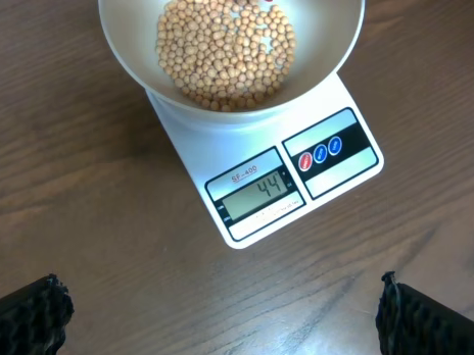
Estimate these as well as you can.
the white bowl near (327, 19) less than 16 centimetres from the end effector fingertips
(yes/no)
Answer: no
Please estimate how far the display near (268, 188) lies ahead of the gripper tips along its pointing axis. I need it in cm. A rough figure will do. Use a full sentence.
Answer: In the gripper's forward direction, the gap from the tips to the display near (268, 188) measures 17 centimetres.
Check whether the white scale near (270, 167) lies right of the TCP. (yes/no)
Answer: yes
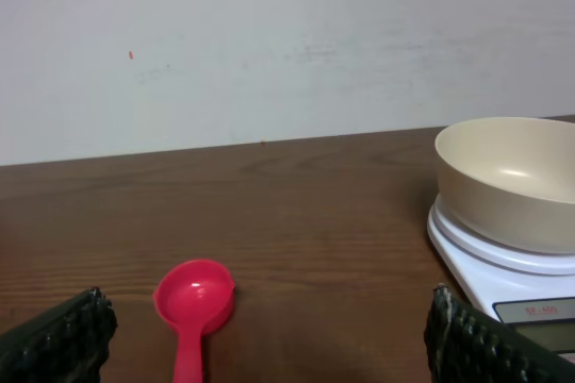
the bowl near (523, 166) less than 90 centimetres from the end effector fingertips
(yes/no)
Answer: yes
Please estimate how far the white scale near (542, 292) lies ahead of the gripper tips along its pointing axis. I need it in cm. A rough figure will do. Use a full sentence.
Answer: In the gripper's forward direction, the gap from the tips to the white scale near (542, 292) measures 13 centimetres.
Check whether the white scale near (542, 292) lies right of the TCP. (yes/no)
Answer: yes
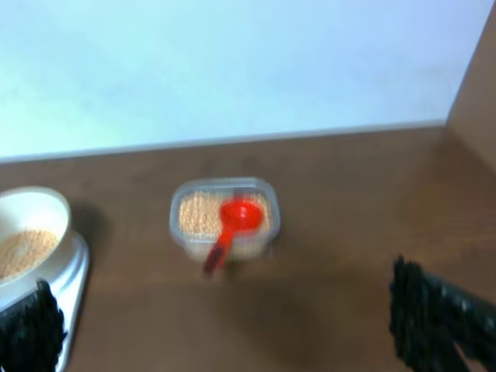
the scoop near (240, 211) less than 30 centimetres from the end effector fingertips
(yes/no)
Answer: no
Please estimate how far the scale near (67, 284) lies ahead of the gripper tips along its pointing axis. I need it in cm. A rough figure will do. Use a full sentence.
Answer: In the gripper's forward direction, the gap from the tips to the scale near (67, 284) measures 30 centimetres.
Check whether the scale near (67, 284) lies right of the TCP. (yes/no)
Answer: no
